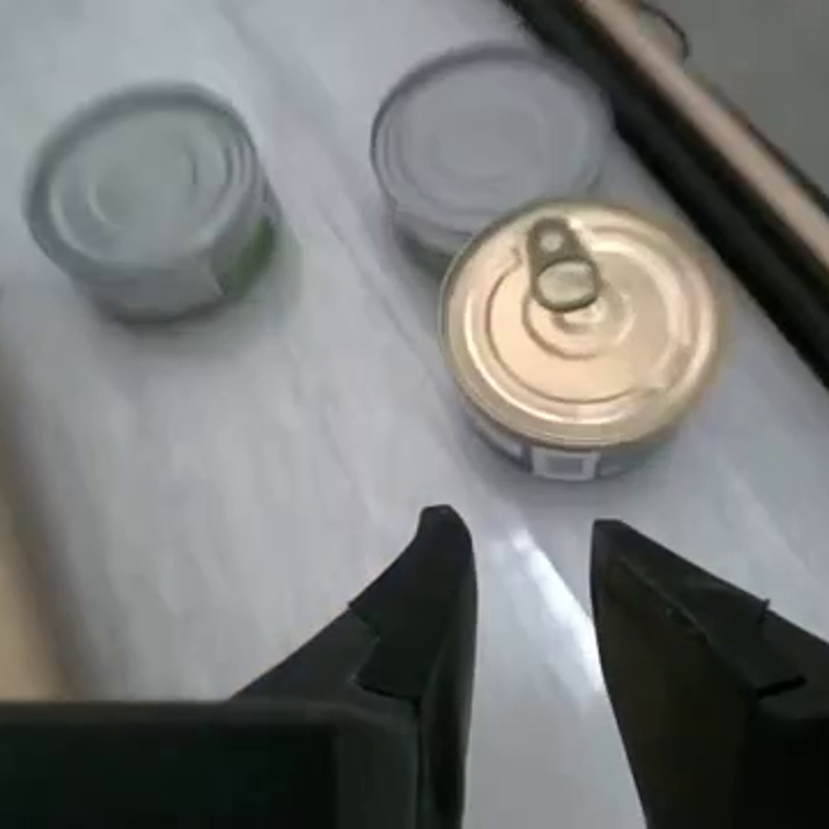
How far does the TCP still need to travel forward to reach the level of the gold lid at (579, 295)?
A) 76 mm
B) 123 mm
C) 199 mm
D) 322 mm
B) 123 mm
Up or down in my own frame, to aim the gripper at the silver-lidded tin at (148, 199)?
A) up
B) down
A) up
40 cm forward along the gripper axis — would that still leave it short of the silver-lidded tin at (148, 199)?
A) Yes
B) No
B) No
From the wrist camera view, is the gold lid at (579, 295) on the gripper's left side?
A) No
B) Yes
A) No
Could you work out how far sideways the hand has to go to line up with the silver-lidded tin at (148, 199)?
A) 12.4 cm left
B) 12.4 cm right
A) 12.4 cm left
